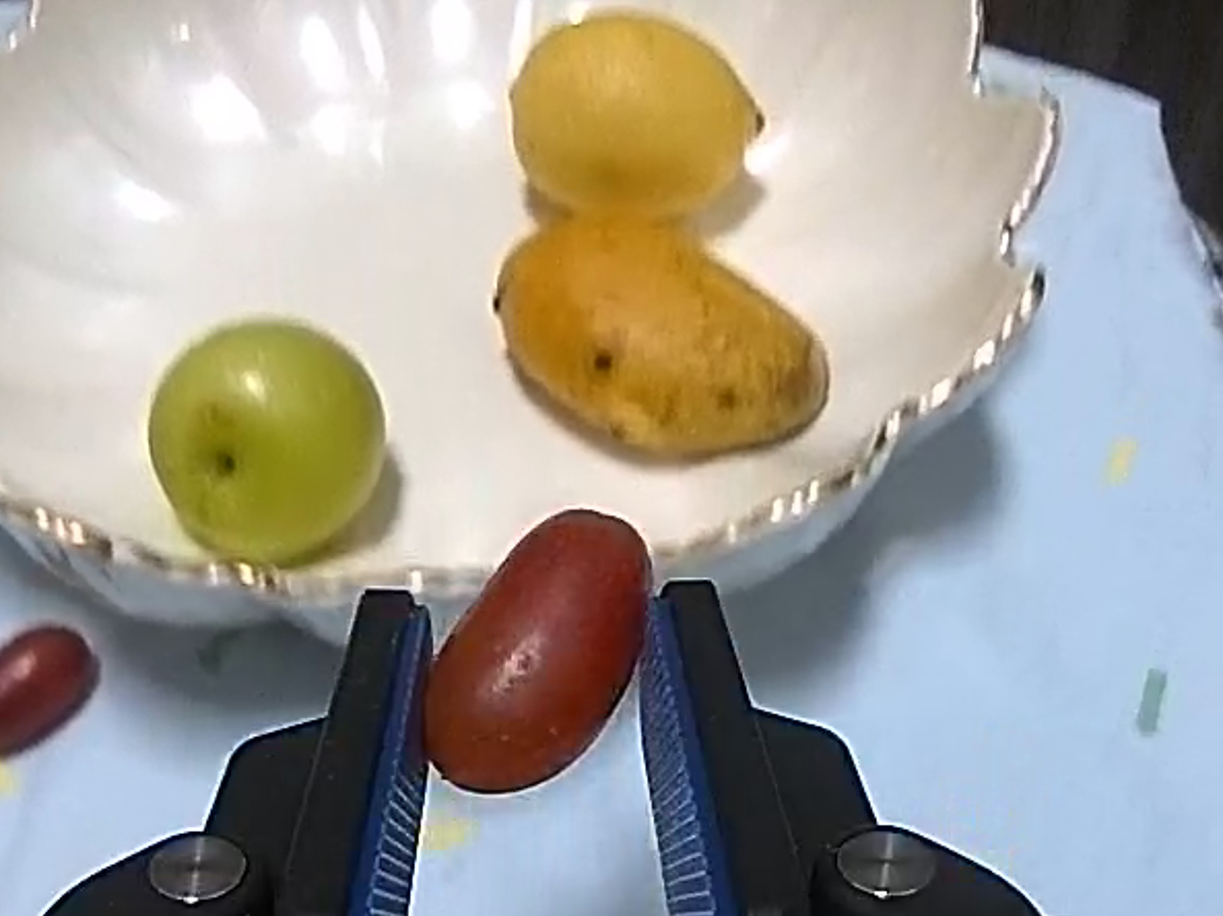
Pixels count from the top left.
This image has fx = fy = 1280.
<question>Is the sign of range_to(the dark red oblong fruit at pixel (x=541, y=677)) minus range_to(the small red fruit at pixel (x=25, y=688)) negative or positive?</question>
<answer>negative</answer>
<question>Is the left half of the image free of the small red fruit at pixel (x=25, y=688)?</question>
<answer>no</answer>
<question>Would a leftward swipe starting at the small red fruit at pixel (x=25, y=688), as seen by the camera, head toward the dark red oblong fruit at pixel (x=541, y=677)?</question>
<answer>no</answer>
